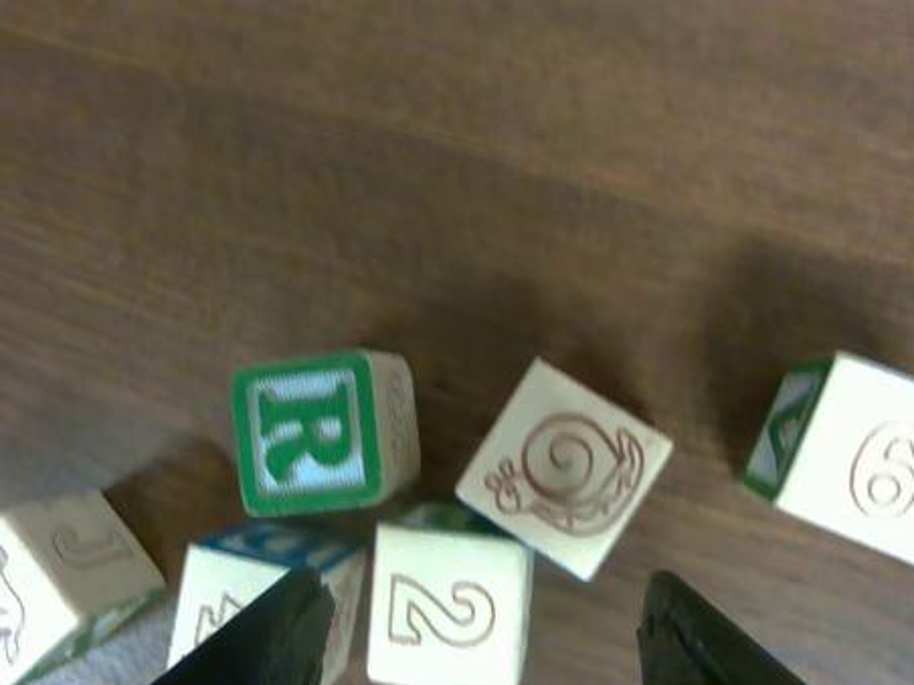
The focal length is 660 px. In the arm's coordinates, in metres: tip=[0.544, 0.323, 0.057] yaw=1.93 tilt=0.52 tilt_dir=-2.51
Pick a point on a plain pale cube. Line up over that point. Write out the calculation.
Plain pale cube: pixel (451, 574)
Spot straight below the gripper: (502, 558)
Gap right in the picture ≈ -0.010 m
Gap up in the picture ≈ -0.003 m
Picture right, in the arm's axes = (cos(yaw), sin(yaw)) = (cos(1.93), sin(1.93)) = (-0.352, 0.936)
Picture up, in the arm's axes = (-sin(yaw), cos(yaw)) = (-0.936, -0.352)
Move = gap right × picture right + gap up × picture up = -0.010 × (-0.352, 0.936) + (-0.003) × (-0.936, -0.352) = (0.006, -0.008) m
Target = tip + move = (0.544, 0.323) + (0.006, -0.008) = (0.550, 0.315) m
Distance to move = √(0.006² + (-0.008)²) = 0.010 m
Lined up to begin with (within 0.02 m)? 0.010 < 0.02, so yes
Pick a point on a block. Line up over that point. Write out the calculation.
Block: pixel (878, 445)
Spot straight below the gripper: (502, 558)
Gap right in the picture ≈ 0.066 m
Gap up in the picture ≈ 0.022 m
Picture right, in the arm's axes = (cos(yaw), sin(yaw)) = (cos(1.93), sin(1.93)) = (-0.352, 0.936)
Picture up, in the arm's axes = (-sin(yaw), cos(yaw)) = (-0.936, -0.352)
Move = gap right × picture right + gap up × picture up = 0.066 × (-0.352, 0.936) + 0.022 × (-0.936, -0.352) = (-0.044, 0.054) m
Target = tip + move = (0.544, 0.323) + (-0.044, 0.054) = (0.500, 0.377) m
Distance to move = √((-0.044)² + 0.054²) = 0.070 m
Lined up to begin with (within 0.02 m)? 0.070 ≥ 0.02, so no
